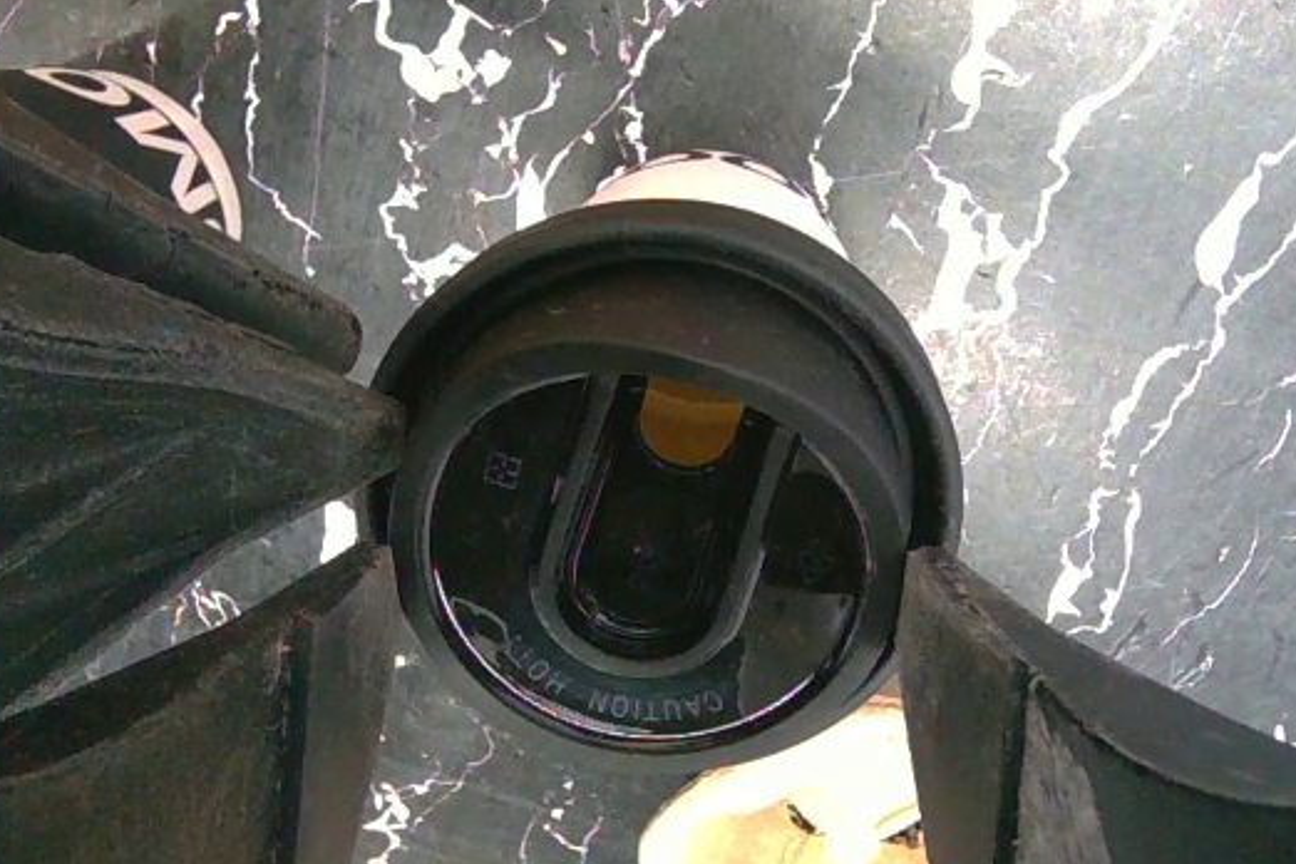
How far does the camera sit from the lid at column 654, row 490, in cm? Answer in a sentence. The distance from the camera to the lid at column 654, row 490 is 14.7 cm.
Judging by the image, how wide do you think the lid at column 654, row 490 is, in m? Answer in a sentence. For the lid at column 654, row 490, the width is 0.079 m.
